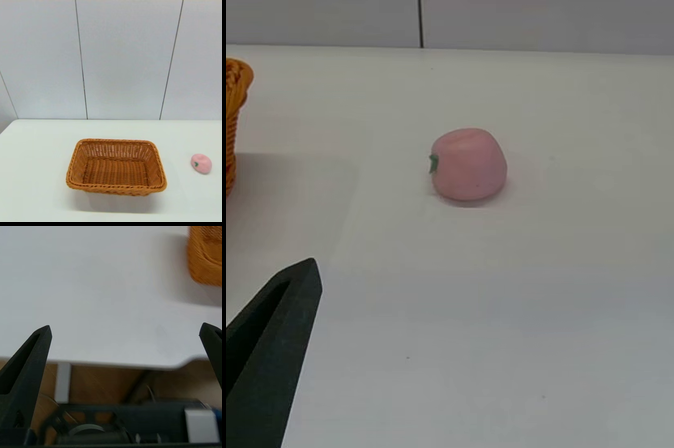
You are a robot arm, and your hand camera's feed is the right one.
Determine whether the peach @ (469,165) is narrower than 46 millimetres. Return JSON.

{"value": false}

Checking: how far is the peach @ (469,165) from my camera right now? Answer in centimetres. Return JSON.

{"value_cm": 40.0}

